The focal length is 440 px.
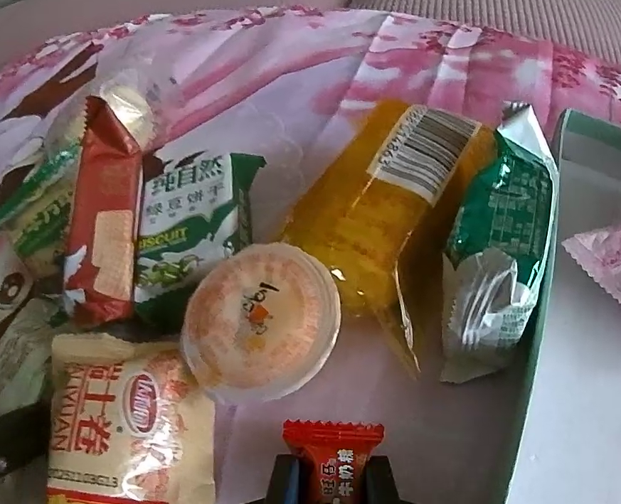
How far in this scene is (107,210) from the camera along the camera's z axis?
0.142 metres

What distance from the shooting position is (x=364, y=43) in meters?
0.278

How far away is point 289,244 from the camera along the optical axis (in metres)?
0.136

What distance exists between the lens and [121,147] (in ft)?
0.485

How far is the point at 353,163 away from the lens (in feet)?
0.459

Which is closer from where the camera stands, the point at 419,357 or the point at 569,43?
the point at 419,357

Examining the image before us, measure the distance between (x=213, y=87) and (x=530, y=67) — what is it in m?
0.203

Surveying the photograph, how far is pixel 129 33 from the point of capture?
13.88 inches

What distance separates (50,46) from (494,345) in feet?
1.711

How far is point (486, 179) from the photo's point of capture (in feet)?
0.393

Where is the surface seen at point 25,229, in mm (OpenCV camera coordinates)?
(-132, -18, 173)

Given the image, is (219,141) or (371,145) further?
(219,141)

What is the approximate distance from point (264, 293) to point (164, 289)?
0.047m

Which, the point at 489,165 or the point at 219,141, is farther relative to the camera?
the point at 219,141

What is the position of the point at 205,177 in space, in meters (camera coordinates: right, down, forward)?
(-0.043, -0.032, 0.178)

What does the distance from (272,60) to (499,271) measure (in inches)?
9.11

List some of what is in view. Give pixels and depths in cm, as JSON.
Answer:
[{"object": "orange bag", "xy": [376, 215], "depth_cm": 12.9}, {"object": "beige Swiss roll pack", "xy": [120, 456], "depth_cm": 10.2}, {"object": "small red candy", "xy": [335, 485], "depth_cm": 10.3}, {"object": "green pack", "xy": [497, 250], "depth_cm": 9.9}, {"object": "green-and-white biscuit pack", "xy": [191, 236], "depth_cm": 15.9}, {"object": "jelly cup", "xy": [262, 321], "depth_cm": 12.1}]

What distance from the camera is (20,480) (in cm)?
12.8
